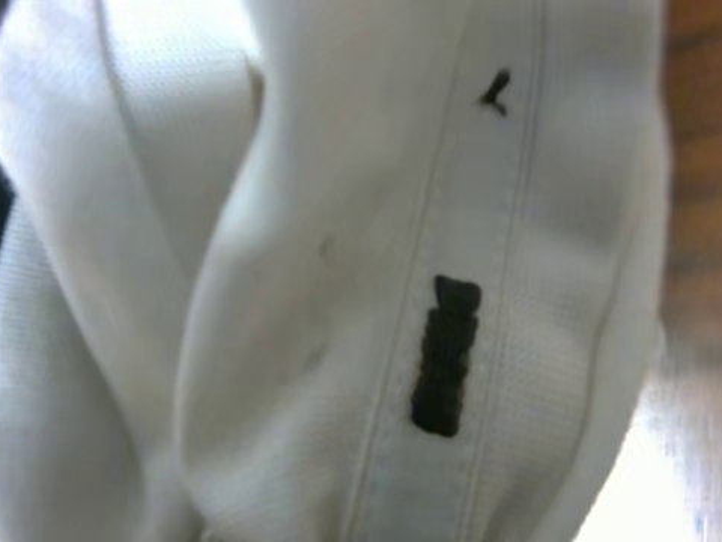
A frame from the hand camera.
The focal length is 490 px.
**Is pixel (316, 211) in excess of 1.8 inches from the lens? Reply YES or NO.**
YES

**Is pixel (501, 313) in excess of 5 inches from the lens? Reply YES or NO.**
NO

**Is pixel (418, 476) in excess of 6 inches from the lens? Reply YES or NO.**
NO

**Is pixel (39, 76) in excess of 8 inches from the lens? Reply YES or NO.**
NO

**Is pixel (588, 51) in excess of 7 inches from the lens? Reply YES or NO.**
NO

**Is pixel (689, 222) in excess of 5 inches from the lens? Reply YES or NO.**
NO

